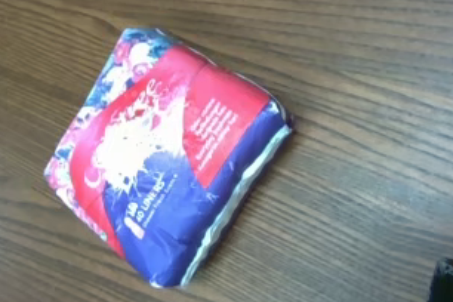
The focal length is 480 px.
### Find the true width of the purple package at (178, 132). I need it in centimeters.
Looks like 12.0 centimeters.

